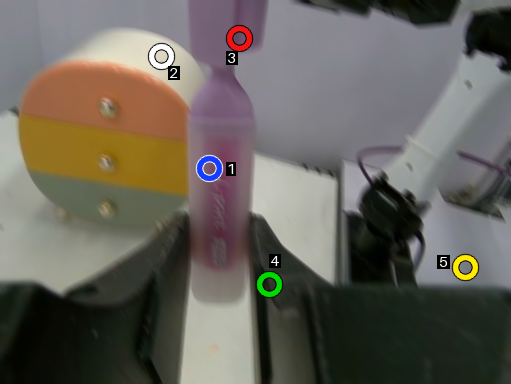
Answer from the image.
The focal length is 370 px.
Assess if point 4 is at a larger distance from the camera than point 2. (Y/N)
N
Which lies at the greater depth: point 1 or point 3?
point 1
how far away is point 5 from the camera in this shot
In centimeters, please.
66 centimeters
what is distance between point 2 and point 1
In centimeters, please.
39 centimeters
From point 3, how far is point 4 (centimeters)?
7 centimeters
